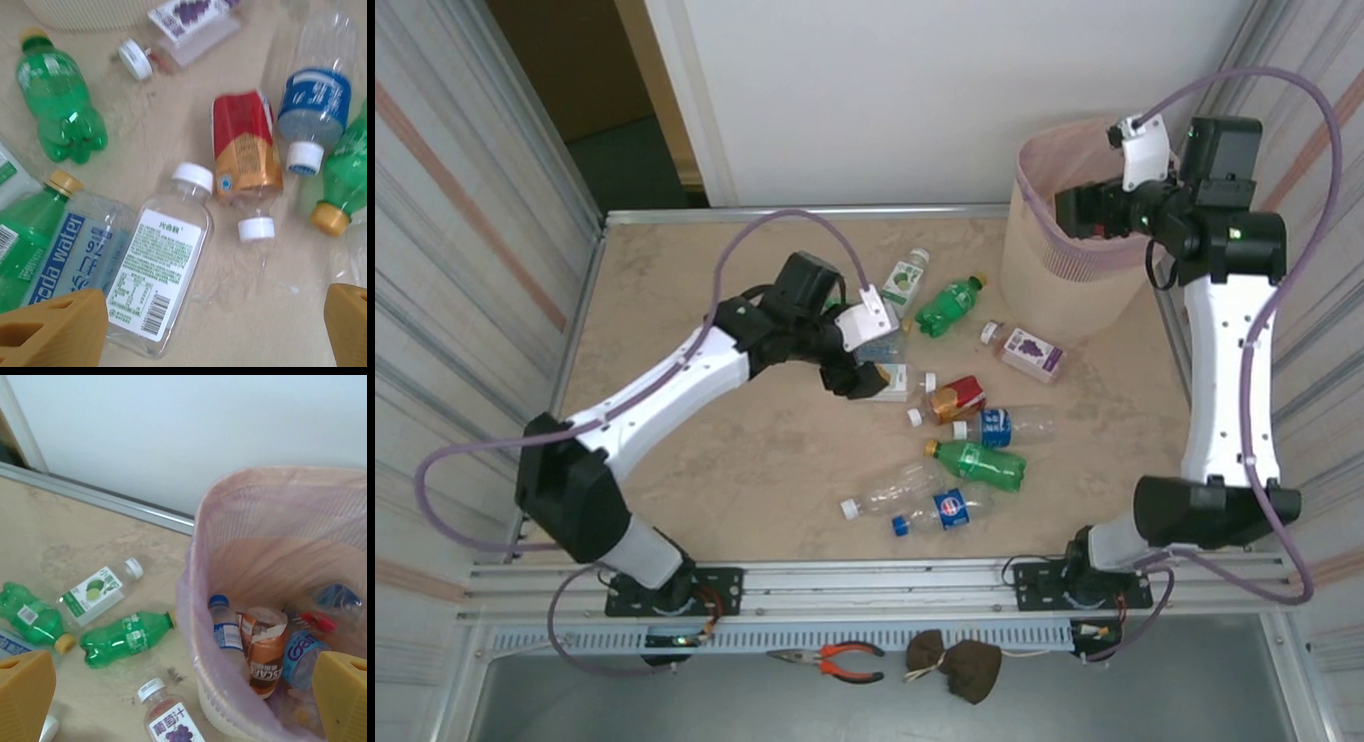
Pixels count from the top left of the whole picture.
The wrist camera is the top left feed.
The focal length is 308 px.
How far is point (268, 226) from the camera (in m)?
0.255
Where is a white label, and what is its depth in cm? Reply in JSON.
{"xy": [157, 280], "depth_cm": 24.4}
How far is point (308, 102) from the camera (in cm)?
26.3
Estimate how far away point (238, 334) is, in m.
0.265
